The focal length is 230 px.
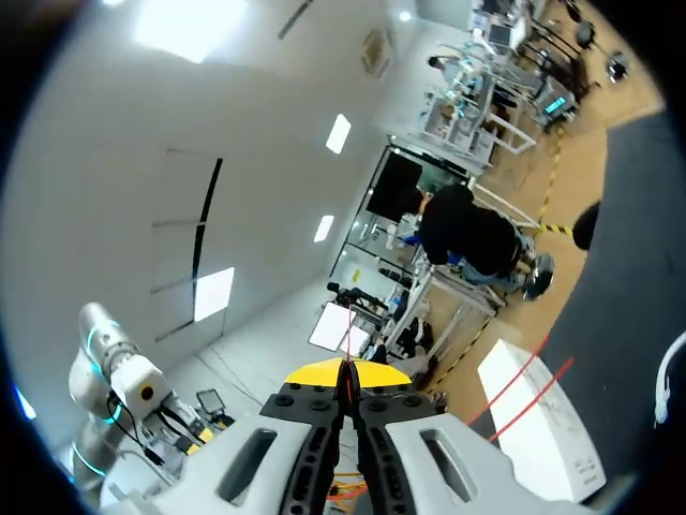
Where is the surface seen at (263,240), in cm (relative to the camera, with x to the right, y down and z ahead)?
(-114.6, -28.9, 286.3)

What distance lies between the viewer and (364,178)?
5435 millimetres

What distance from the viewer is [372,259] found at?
5671 millimetres

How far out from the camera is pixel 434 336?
115.30 inches

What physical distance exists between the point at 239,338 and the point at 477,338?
3110mm

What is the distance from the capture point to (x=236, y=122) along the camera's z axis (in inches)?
57.86

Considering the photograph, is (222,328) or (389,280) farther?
(389,280)

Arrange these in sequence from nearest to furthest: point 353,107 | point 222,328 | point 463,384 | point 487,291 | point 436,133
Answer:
point 463,384 → point 487,291 → point 222,328 → point 353,107 → point 436,133

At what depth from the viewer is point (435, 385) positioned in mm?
1968

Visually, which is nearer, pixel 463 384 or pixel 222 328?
pixel 463 384

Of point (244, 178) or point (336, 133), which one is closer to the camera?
point (244, 178)

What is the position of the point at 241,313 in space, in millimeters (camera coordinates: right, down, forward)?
(-1661, 794, 3163)

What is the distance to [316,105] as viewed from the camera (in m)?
2.328

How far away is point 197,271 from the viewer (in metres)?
1.903

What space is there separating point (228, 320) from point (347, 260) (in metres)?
3.543

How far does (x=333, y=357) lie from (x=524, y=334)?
297.0 cm

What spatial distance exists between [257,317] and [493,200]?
4200 millimetres

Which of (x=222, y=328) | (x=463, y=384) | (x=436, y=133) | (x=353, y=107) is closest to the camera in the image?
(x=463, y=384)

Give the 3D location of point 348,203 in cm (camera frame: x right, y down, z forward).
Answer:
(-0.2, -141.1, 527.5)

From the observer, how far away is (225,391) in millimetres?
2043

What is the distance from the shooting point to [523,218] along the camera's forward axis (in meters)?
1.710

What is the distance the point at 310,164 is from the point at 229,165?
4.899 feet

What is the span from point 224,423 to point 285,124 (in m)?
2.902
